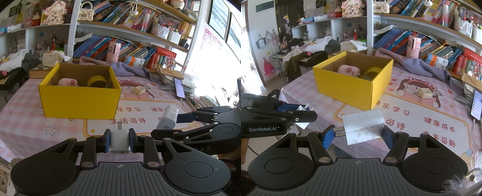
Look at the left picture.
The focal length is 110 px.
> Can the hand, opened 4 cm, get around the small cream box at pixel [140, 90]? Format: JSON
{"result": false}
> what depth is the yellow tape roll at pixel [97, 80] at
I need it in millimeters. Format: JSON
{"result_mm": 421}
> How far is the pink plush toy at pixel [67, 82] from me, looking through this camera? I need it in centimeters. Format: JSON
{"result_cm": 37.1}
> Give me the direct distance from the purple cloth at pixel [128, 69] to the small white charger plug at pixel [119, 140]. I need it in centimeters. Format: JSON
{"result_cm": 67.8}
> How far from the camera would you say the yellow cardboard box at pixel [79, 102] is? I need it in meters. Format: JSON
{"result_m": 0.306}
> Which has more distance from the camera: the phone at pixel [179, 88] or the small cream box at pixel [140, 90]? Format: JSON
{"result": "phone"}
